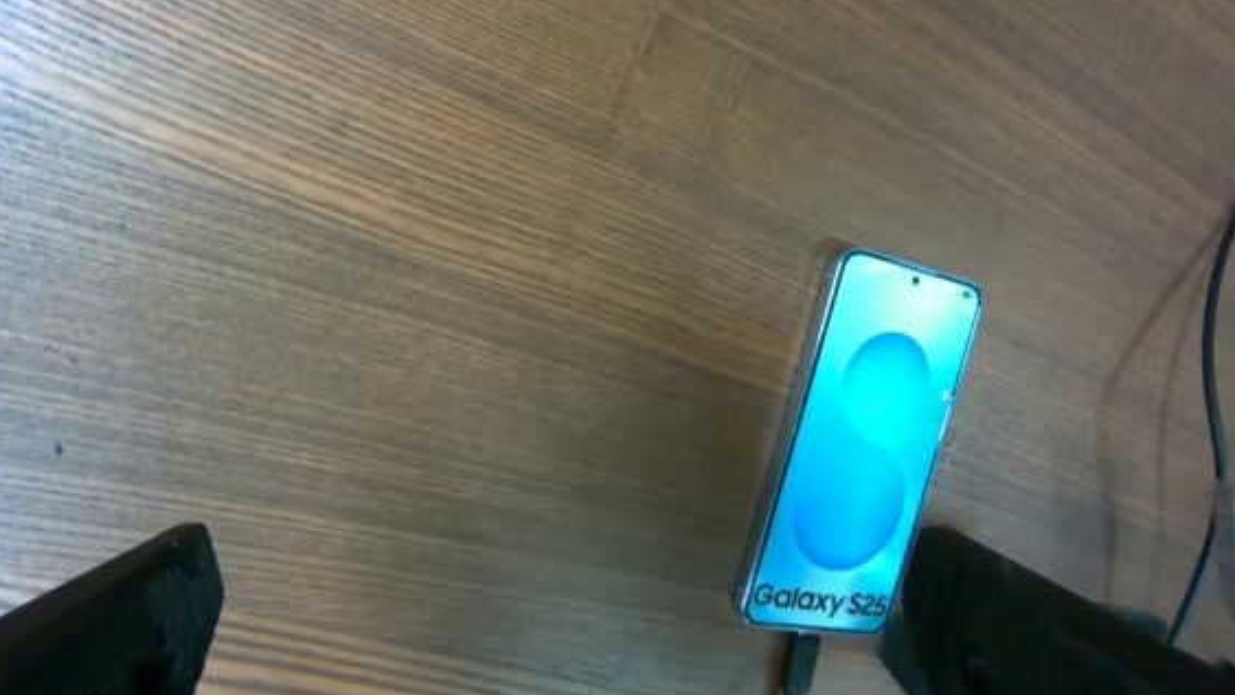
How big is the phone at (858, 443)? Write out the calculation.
Real size ~ 14.5 cm
Opposite edges: (802, 629), (912, 266)
Apparent size = sqrt((912 - 802)**2 + (629 - 266)**2) = 379 px
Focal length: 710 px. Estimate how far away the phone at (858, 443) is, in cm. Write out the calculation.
Depth = focal length * real size / apparent size = 710 * 14.5 / 379 = 27.2 cm
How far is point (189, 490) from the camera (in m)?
0.20
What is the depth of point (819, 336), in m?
0.26
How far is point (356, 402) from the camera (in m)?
0.22
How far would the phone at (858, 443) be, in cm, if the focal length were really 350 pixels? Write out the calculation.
Depth = focal length * real size / apparent size = 350 * 14.5 / 379 = 13.4 cm
